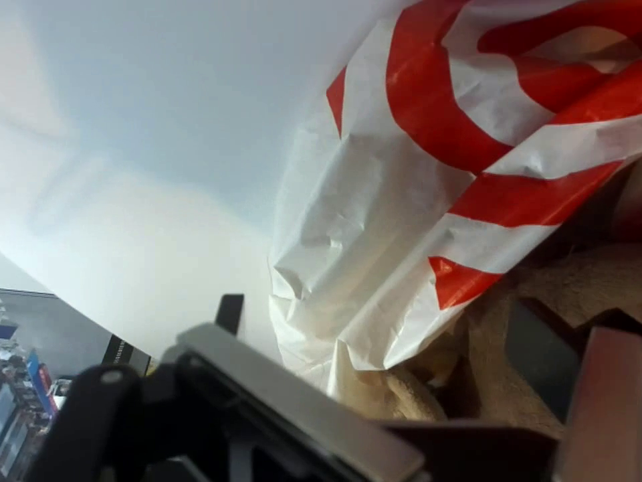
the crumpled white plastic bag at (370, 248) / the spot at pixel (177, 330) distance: 19.7 cm
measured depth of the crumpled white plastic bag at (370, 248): 22.0 cm
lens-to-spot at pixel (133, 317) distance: 34.5 cm
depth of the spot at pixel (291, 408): 8.8 cm
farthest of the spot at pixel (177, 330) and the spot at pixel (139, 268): The spot at pixel (177, 330)
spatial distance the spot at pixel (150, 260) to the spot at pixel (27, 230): 7.4 cm
